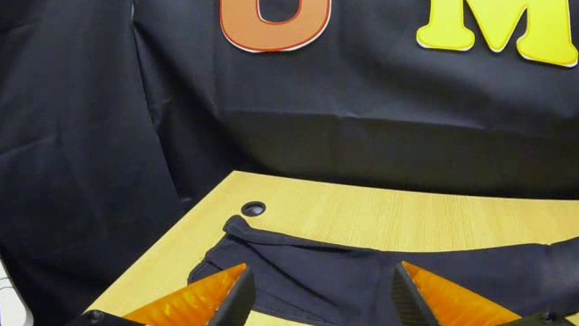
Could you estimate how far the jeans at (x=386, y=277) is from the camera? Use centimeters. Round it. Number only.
37
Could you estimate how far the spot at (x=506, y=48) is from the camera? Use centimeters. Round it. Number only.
37
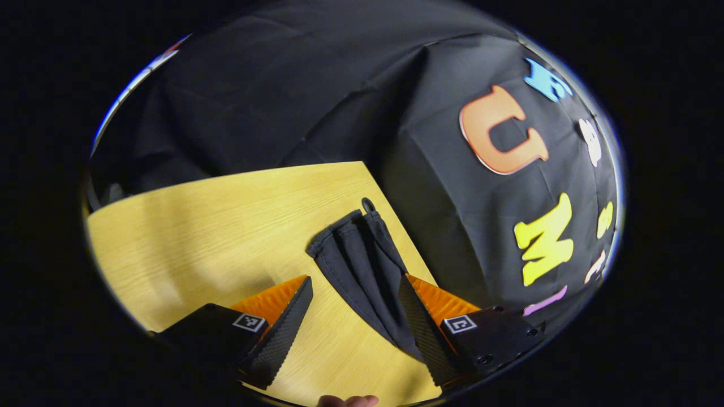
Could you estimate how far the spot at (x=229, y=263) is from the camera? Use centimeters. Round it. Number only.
13
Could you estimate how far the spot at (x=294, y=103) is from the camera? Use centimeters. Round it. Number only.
45
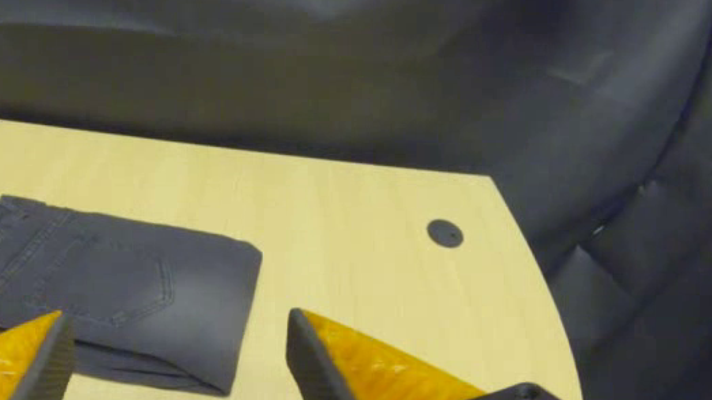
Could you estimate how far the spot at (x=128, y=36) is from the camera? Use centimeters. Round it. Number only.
46
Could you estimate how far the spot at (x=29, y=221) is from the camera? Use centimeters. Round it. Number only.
35
